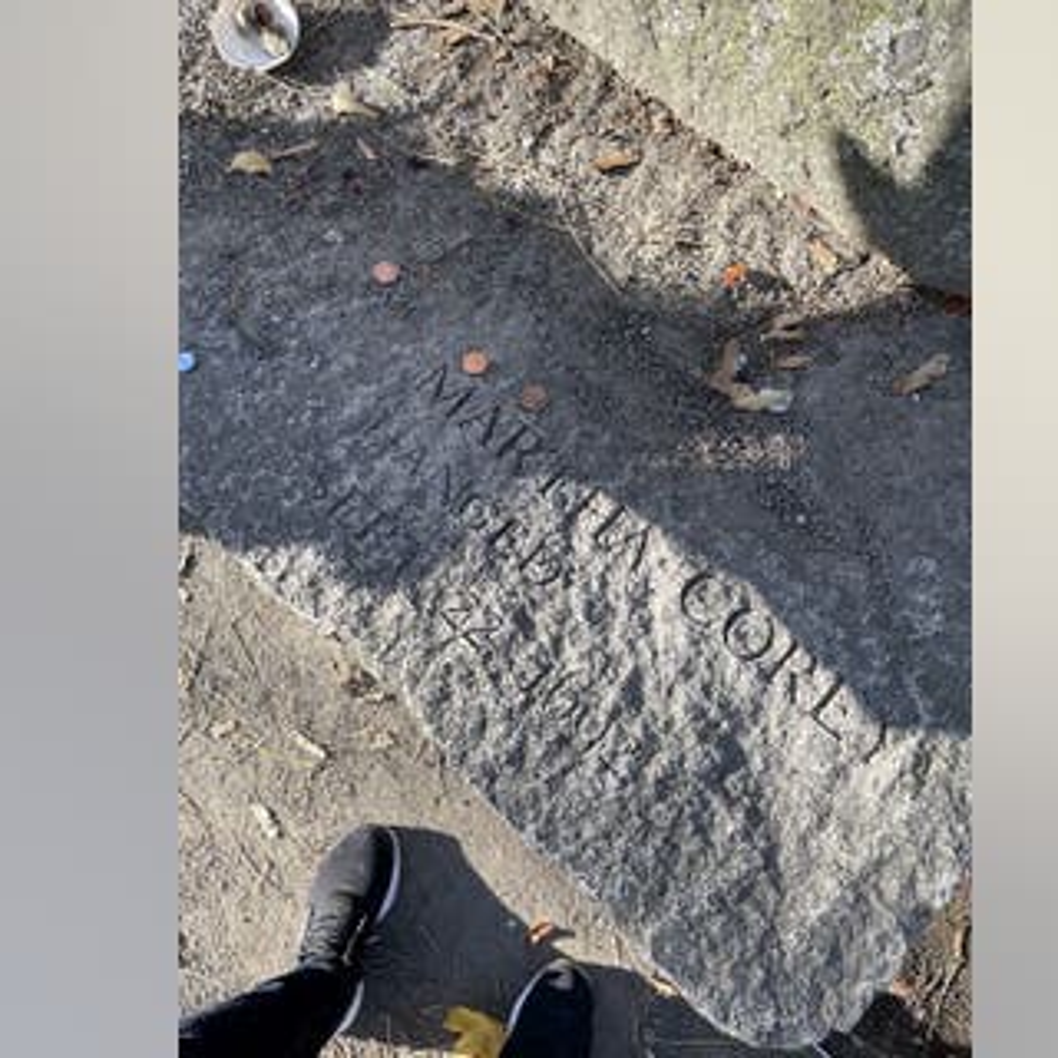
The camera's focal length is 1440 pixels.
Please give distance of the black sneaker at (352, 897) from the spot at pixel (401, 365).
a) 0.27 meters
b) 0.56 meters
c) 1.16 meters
b)
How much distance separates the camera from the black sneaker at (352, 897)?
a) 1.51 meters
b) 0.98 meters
a)
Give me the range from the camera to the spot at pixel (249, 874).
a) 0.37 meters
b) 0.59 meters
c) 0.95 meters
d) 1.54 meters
d)
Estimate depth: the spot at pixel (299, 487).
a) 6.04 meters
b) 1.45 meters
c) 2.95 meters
b)
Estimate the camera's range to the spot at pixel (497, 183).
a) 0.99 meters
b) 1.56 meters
b)
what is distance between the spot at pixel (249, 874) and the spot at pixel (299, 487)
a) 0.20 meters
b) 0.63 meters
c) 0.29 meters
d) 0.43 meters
d)
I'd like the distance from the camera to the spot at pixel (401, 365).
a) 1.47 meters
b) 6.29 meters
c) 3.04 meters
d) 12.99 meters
a)
